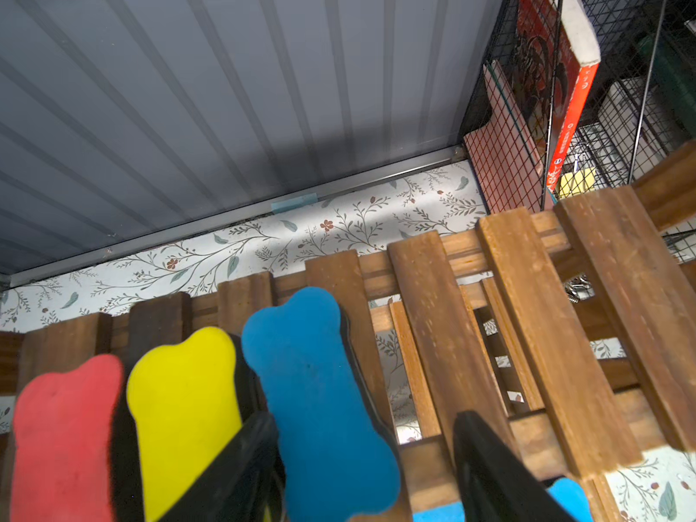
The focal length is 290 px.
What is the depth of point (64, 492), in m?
0.09
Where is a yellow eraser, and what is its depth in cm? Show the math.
Location: (179, 388)
Edge pixels: (137, 431), (240, 415)
Apparent size = sqrt((240 - 137)**2 + (431 - 415)**2) = 104 px
True size ~ 3.5 cm
Distance from the camera = focal length * true size / apparent size = 290 * 3.5 / 104 = 9.8 cm
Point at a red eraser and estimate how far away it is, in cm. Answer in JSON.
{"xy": [66, 405], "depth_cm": 10.2}
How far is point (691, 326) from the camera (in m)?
0.12
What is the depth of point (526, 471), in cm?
6.8
